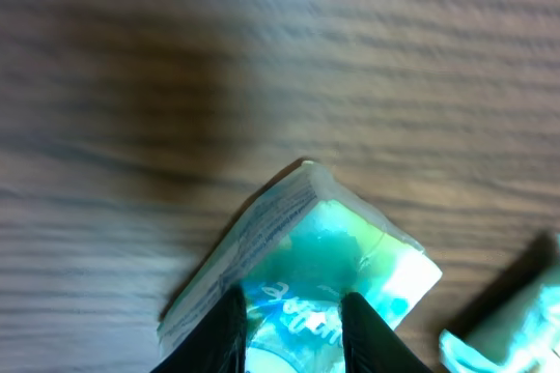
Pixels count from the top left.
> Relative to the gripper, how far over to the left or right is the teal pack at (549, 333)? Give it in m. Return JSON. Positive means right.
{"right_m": 0.093}
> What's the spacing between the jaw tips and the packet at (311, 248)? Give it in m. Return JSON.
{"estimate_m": 0.018}
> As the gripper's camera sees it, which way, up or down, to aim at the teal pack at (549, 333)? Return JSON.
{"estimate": "down"}
